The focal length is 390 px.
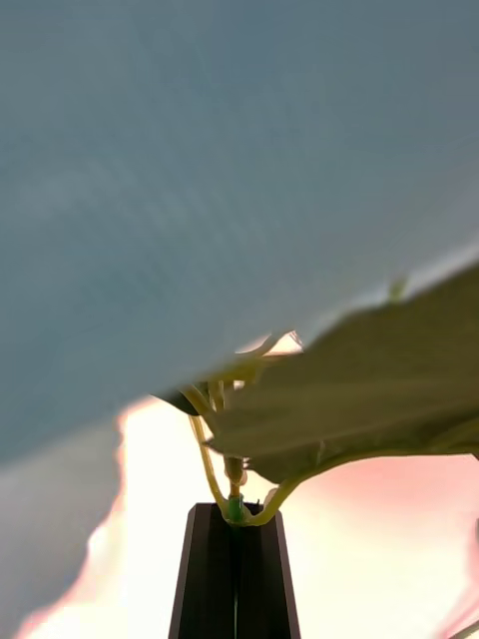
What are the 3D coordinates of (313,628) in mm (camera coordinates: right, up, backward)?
(73, -297, -372)

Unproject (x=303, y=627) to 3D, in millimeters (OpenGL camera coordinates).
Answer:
(64, -297, -372)

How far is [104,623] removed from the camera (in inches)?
14.99

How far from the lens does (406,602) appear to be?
36.6 centimetres

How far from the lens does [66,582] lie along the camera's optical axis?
38.0 cm

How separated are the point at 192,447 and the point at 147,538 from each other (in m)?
0.101

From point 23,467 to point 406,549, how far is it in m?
0.370

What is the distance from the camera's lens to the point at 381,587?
367 mm

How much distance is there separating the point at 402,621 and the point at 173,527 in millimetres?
235

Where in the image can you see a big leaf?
[369, 389]

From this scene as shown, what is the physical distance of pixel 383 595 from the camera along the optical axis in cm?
36.7

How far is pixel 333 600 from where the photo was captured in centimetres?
37.0

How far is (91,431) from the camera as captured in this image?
0.370 m

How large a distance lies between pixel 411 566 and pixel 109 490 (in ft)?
0.968

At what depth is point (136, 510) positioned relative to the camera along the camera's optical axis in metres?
0.374
